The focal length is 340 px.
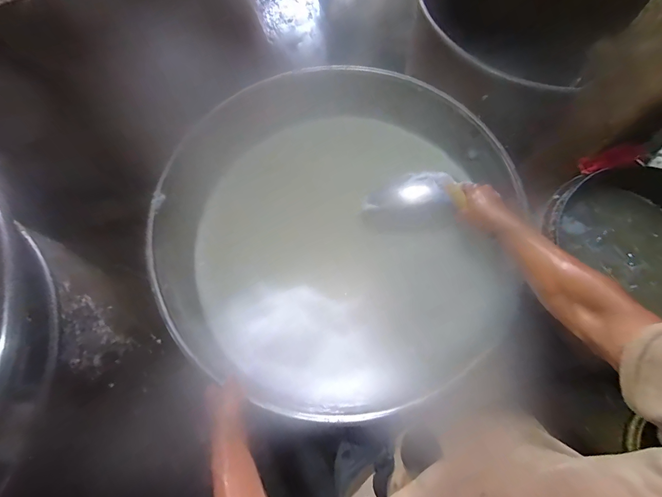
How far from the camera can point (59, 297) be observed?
700 millimetres

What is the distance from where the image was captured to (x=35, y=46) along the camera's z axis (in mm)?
931

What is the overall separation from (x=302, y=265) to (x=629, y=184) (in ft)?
2.858

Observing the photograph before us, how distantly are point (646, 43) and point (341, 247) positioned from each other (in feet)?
2.769

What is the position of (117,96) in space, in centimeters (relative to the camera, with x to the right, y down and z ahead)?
(-65.0, -47.2, 108.3)

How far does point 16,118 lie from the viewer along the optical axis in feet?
3.291

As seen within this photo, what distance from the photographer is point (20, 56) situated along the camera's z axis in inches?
36.42

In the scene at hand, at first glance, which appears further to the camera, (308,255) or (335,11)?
(335,11)

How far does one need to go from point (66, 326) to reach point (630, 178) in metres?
1.260

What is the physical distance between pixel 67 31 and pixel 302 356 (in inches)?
41.87

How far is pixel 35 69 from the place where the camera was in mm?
955

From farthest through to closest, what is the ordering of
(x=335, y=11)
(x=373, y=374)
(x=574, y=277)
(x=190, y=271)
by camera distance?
1. (x=335, y=11)
2. (x=190, y=271)
3. (x=373, y=374)
4. (x=574, y=277)

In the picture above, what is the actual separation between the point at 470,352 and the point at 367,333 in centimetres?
22.9

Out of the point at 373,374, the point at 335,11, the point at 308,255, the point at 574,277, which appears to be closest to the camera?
the point at 574,277

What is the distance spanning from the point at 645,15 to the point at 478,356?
27.43 inches

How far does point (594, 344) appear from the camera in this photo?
379 millimetres

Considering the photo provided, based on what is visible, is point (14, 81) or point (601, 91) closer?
point (601, 91)

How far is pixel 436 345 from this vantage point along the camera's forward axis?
27.32 inches

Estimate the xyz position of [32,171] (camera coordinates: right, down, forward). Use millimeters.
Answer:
(-890, -234, 1089)

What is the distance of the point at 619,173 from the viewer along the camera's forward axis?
2.505 ft

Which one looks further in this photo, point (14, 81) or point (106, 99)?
point (106, 99)

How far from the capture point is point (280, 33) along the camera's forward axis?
6.465 feet

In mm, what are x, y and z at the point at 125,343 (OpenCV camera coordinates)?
(-479, 222, 855)
